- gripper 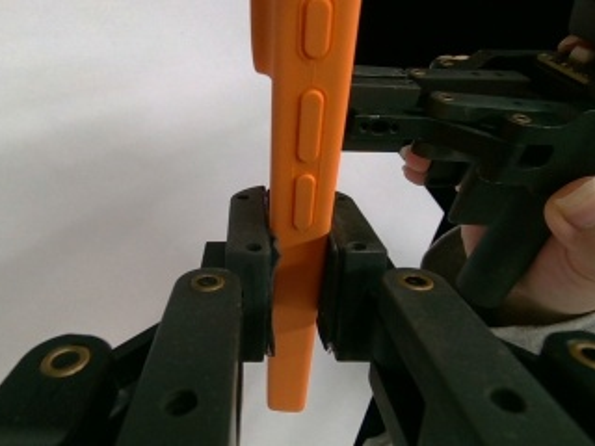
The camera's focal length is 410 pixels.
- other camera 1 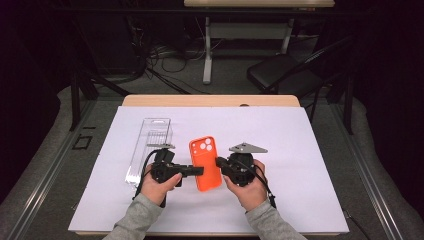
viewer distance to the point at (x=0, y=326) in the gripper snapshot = 14.4cm
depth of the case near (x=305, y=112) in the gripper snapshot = 7.7cm
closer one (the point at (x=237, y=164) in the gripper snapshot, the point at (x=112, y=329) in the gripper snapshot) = The point at (x=112, y=329) in the gripper snapshot
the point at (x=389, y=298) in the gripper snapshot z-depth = 7.4cm
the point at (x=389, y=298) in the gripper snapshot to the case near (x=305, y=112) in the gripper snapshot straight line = 3.8cm
